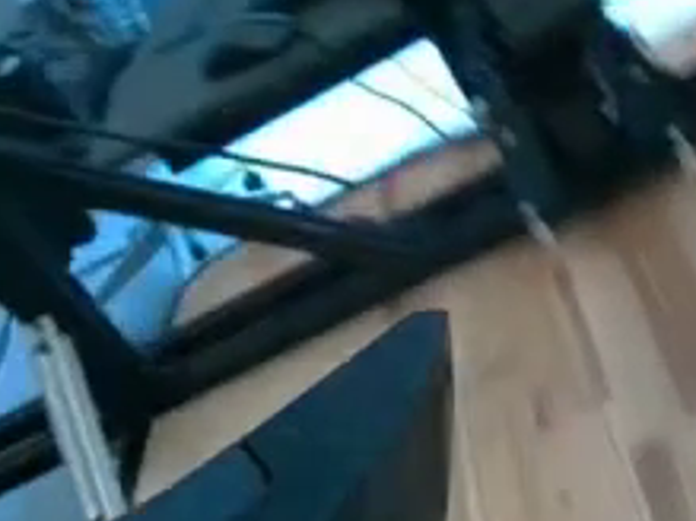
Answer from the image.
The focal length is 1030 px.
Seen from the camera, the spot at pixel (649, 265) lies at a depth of 23.3 inches.
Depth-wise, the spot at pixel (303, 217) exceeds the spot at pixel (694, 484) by 9.2 inches.
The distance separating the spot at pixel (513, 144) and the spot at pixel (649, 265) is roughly 5.7 inches.
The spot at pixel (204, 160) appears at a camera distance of 41.2 inches.
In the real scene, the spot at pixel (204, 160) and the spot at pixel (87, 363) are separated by 13.7 inches, point to point.
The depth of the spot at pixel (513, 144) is 27.3 inches.
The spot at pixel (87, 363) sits 29.3 inches from the camera.
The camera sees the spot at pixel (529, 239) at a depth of 26.8 inches.
